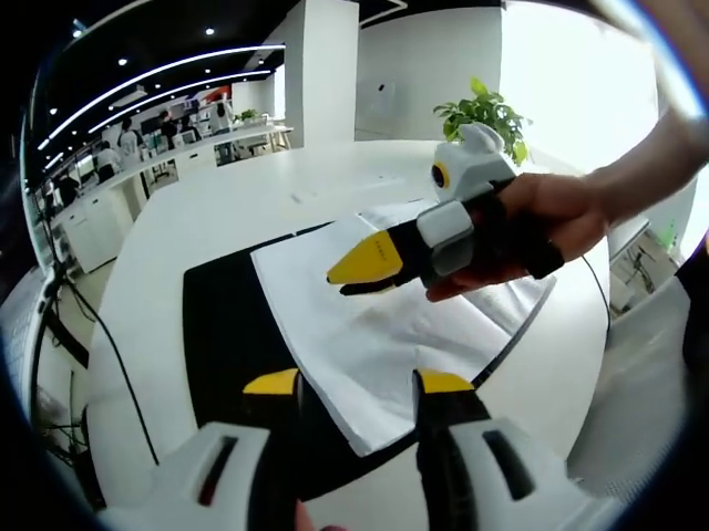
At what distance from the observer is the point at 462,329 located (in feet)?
0.70

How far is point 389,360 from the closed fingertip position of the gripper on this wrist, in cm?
8.7

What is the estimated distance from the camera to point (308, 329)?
0.726 ft

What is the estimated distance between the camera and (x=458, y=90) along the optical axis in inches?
74.13

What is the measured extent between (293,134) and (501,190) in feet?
10.07

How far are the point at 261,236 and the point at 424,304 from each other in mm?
270

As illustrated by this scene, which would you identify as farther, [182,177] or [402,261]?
[182,177]

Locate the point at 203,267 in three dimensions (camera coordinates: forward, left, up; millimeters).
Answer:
(294, 229, -2)

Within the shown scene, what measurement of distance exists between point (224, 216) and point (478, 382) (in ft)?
1.65

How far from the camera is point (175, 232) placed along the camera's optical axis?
1.230ft

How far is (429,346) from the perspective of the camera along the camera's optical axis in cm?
20.3

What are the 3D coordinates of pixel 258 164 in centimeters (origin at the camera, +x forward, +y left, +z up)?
(74.8, 36.3, 37.3)

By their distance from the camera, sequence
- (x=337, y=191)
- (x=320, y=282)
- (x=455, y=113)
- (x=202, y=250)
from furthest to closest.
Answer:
(x=455, y=113) → (x=337, y=191) → (x=202, y=250) → (x=320, y=282)

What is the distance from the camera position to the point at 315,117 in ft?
7.73

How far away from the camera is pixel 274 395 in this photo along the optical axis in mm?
84

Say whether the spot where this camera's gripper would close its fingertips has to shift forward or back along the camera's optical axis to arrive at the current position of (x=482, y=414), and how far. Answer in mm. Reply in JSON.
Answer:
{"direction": "back", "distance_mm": 54}

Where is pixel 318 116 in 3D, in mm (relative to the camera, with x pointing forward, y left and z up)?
(2370, 467, 1790)

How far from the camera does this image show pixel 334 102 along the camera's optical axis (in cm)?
235.1

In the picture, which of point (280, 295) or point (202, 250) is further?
point (202, 250)

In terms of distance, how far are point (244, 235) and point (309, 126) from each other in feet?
8.61

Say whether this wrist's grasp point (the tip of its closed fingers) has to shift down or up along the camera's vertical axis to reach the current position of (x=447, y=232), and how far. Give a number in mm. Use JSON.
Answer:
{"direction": "up", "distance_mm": 80}

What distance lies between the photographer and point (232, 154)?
342.7 cm

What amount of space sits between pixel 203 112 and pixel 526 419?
5329 mm

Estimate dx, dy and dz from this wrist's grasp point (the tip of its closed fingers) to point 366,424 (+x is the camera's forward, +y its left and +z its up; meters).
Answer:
(0.034, -0.003, -0.064)

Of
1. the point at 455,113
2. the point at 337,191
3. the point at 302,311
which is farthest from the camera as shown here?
the point at 455,113

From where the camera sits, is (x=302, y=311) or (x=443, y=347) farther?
(x=302, y=311)

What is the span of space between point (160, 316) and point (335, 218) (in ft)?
1.05
